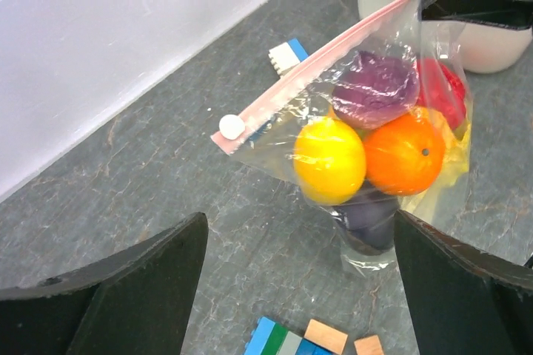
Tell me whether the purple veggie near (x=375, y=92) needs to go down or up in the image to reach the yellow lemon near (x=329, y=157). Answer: down
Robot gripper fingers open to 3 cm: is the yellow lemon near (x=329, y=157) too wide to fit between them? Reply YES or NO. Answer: YES
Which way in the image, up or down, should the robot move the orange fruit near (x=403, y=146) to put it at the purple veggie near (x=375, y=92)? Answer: up
